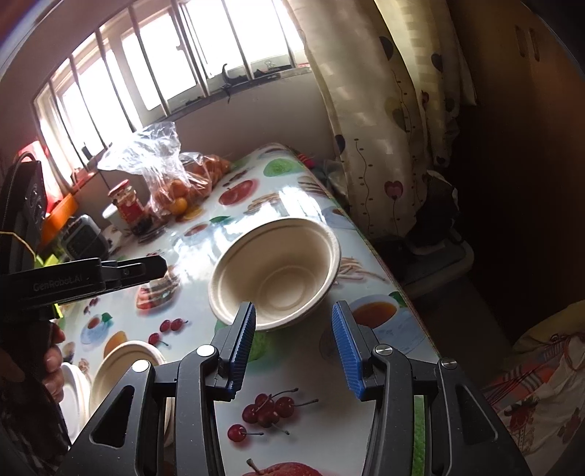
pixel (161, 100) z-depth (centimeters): 50
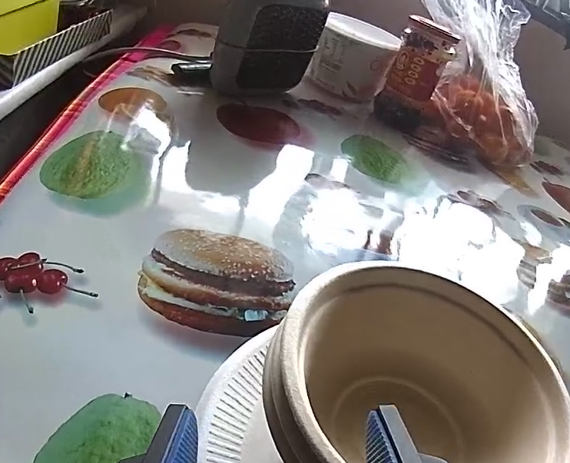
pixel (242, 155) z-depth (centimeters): 40
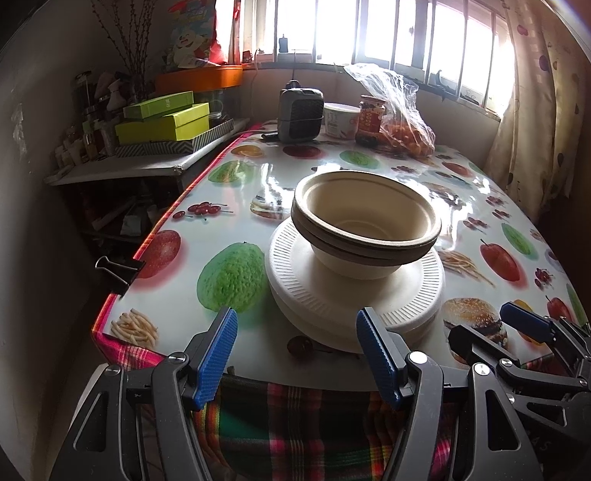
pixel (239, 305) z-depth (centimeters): 20
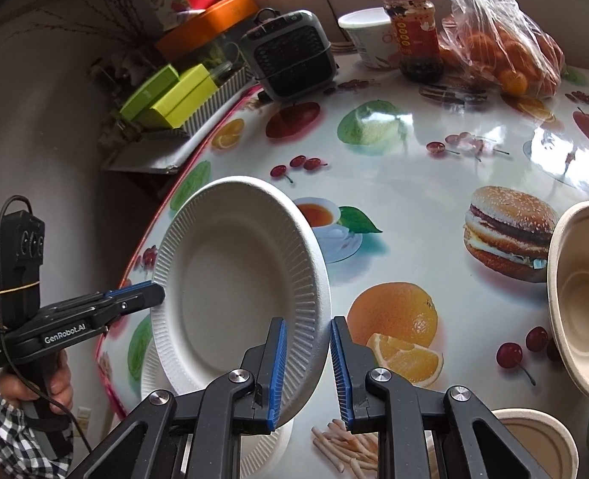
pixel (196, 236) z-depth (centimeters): 20
